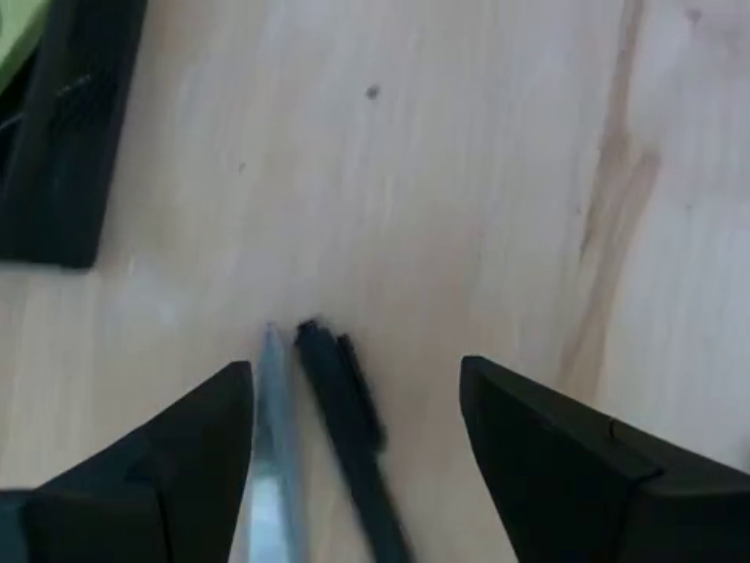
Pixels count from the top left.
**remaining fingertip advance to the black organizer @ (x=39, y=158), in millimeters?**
22 mm forward.

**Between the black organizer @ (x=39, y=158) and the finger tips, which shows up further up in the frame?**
The black organizer @ (x=39, y=158) is further up in the frame.

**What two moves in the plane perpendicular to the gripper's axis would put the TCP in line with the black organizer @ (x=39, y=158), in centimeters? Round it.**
Go 7 cm left and 4 cm up.

